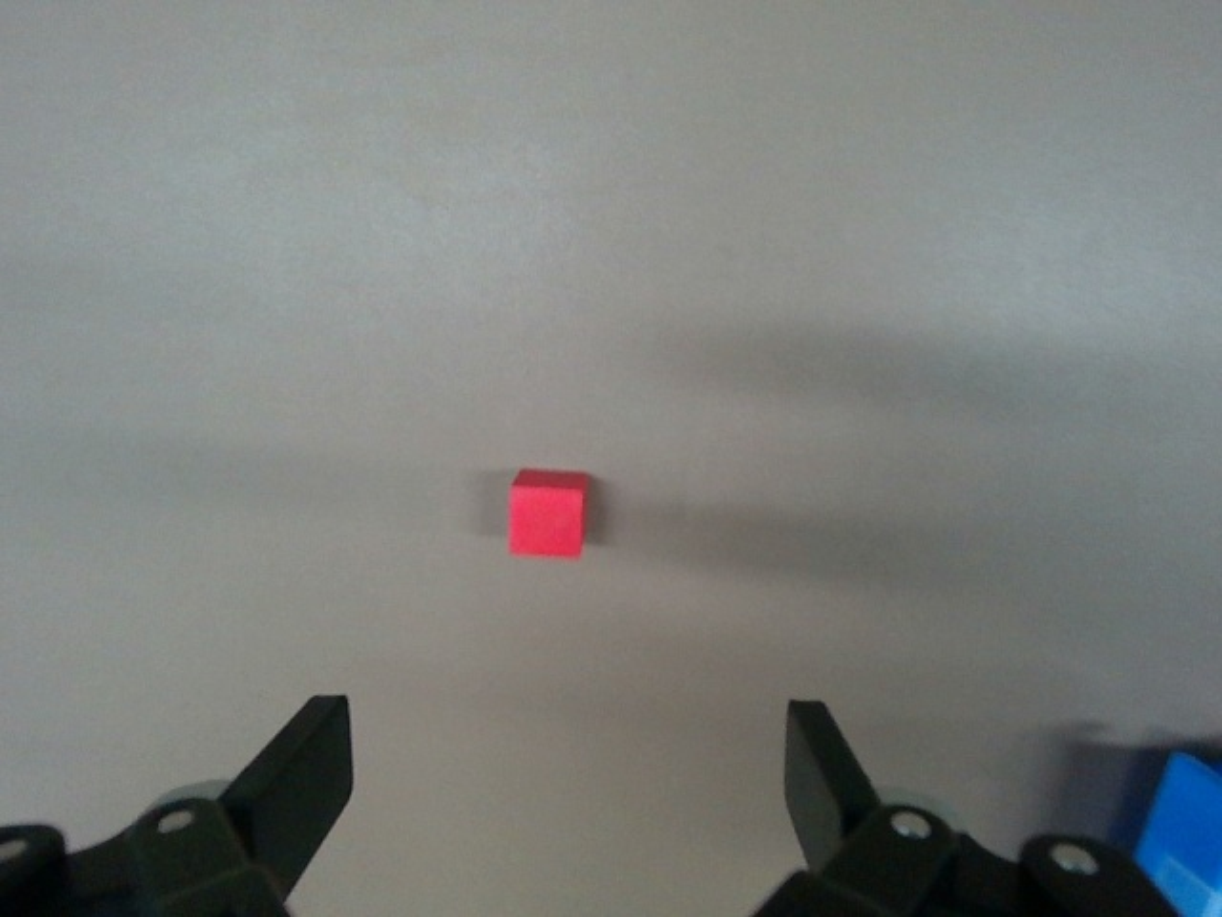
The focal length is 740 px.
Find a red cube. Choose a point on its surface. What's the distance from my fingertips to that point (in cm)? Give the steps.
Where the fingertips would meet: pixel (570, 746), depth: about 16.4 cm
Red cube: pixel (545, 512), depth: about 34.4 cm
Forward = object depth - fingertip depth = 34.4 - 16.4 = 18.0 cm
Right of the fingertips: about -2.3 cm
Down from the fingertips: about -4.1 cm
Total distance = sqrt(forward^2 + right^2 + down^2) = sqrt(18.0^2 + (-2.3)^2 + (-4.1)^2) = 18.6 cm
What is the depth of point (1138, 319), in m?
0.33
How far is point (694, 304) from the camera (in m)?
0.34
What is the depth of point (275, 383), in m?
0.35
